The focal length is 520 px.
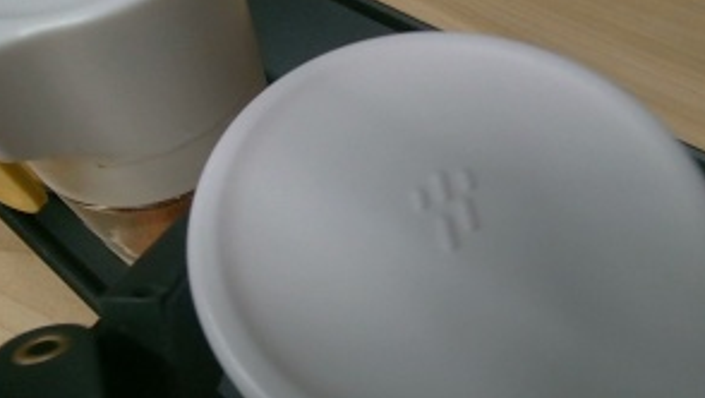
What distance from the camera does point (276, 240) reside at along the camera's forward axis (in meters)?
0.070

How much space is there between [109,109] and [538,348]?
81 mm

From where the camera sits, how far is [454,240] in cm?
6.9

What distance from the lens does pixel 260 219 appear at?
0.236 ft

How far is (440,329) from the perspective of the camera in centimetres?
6.3

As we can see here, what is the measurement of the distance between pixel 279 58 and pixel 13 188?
18.3 centimetres

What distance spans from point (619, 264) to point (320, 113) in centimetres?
4.8

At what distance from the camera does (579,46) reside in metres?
0.275

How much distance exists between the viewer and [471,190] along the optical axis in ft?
0.238

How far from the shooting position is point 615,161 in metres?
0.073

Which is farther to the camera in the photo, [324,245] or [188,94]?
[188,94]

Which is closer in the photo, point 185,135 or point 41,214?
point 185,135

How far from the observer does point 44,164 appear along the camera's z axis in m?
0.102

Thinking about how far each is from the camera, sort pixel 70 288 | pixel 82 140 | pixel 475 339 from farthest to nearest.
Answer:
pixel 70 288 → pixel 82 140 → pixel 475 339

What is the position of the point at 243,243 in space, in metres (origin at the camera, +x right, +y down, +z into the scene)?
(-0.014, 0.006, 0.070)

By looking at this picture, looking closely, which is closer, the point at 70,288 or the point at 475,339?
the point at 475,339

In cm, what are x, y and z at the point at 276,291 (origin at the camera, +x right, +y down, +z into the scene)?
(-1.0, 1.2, 6.7)

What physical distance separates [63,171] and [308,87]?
0.185ft

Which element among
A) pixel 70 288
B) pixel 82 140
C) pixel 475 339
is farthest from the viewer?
pixel 70 288

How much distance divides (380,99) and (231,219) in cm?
2.9

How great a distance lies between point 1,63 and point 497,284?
0.079m

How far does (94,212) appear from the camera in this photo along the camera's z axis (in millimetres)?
121

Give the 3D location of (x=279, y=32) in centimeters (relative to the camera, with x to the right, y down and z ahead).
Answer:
(-3.8, -8.8, 27.4)
